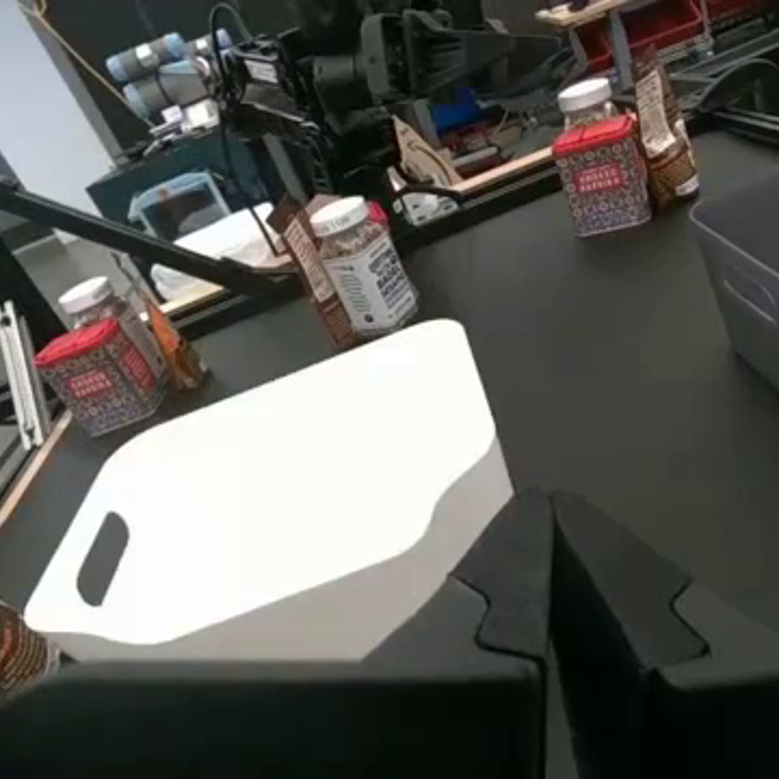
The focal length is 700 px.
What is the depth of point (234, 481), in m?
0.36
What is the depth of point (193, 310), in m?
0.77
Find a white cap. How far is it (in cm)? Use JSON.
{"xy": [345, 213], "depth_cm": 51.3}
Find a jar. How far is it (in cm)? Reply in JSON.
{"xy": [360, 258], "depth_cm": 52.3}
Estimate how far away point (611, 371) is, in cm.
42.6
